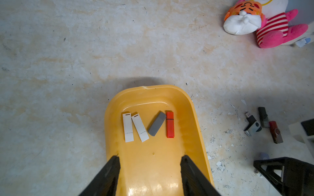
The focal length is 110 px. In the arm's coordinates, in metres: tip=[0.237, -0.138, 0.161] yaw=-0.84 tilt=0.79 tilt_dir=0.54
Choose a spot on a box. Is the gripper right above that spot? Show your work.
Box: pixel (195, 118)
Going straight down, the gripper lands at: (140, 145)
Gap right in the picture ≈ 0.097 m
Gap up in the picture ≈ 0.047 m
Picture right, in the arm's axes = (cos(yaw), sin(yaw)) = (cos(-0.84), sin(-0.84)) = (0.667, -0.745)
Picture up, in the arm's axes = (-sin(yaw), cos(yaw)) = (0.745, 0.667)
Move = gap right × picture right + gap up × picture up = 0.097 × (0.667, -0.745) + 0.047 × (0.745, 0.667) = (0.100, -0.041) m
Goal = tip + move = (0.237, -0.138) + (0.100, -0.041) = (0.337, -0.179) m
Distance to move = √(0.100² + (-0.041)²) = 0.108 m
Lined up (within 0.02 m)? 0.108 ≥ 0.02, so no
